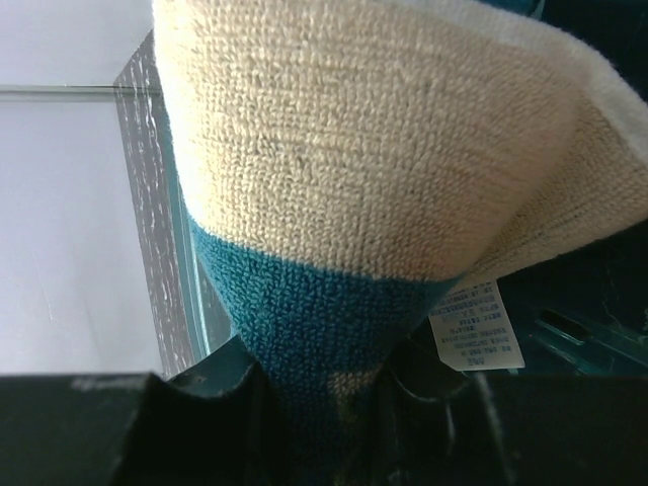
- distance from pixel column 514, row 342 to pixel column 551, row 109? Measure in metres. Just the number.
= 0.088
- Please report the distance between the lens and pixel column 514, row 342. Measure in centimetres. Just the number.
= 13.2
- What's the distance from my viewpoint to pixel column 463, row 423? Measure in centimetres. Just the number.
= 3.6
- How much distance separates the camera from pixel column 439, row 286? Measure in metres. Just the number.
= 0.081
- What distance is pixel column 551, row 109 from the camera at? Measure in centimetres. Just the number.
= 6.9
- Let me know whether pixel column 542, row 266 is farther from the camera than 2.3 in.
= Yep
